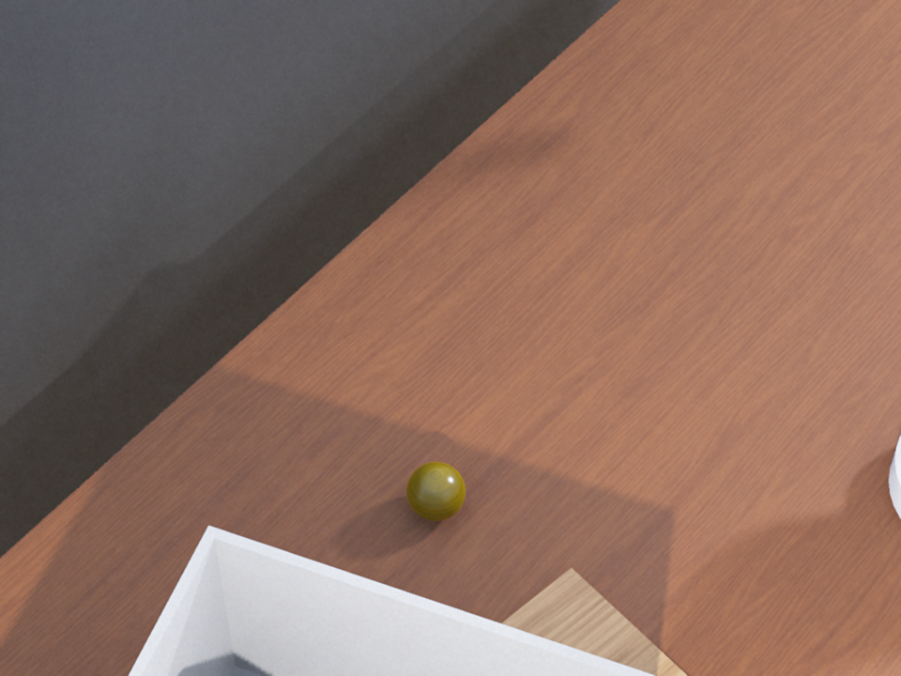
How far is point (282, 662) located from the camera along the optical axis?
1392 mm

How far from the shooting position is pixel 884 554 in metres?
1.49

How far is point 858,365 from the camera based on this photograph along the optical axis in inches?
62.60

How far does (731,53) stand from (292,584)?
72.6 cm

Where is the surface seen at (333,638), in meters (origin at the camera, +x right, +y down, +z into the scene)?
(-0.076, 0.195, 1.337)

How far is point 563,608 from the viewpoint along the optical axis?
145.6 cm

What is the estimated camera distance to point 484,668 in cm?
129.1

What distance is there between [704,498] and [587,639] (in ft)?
0.49

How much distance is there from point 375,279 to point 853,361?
14.95 inches

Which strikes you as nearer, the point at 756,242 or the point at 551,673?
the point at 551,673

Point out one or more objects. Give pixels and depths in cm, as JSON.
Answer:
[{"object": "ball", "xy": [435, 491], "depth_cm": 147.2}]

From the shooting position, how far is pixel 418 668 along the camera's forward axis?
132.5 centimetres

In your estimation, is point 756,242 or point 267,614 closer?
point 267,614

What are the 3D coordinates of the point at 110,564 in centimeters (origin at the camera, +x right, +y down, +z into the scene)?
(-24.4, 16.3, 148.0)

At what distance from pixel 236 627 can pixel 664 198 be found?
54.5cm

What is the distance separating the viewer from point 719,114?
5.746ft

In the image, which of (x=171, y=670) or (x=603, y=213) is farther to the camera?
(x=603, y=213)

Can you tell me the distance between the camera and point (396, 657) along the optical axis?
1324 mm
